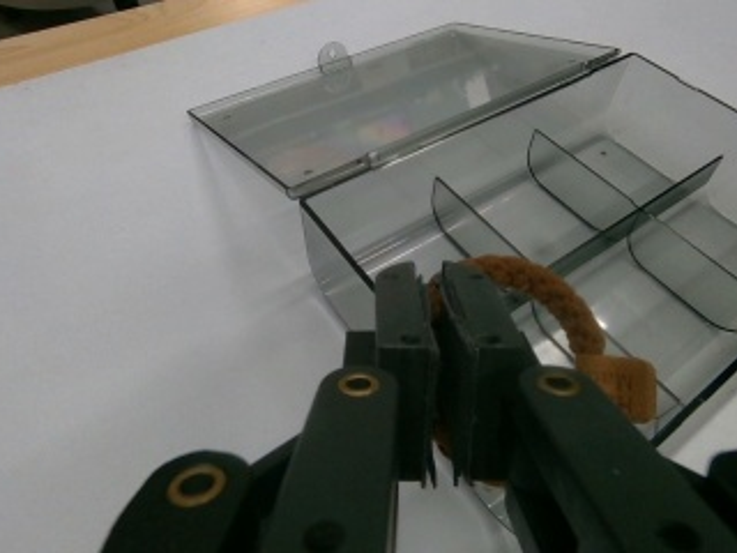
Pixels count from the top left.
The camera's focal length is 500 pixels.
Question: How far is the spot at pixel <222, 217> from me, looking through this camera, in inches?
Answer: 8.8 inches

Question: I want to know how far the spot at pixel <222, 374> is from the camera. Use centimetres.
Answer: 17.8 centimetres

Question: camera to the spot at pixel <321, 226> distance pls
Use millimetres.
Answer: 160 millimetres

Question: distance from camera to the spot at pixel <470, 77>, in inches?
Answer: 11.2 inches

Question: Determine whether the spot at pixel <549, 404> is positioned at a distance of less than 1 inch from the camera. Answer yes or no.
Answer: no

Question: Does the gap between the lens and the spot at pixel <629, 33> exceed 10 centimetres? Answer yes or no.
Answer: yes

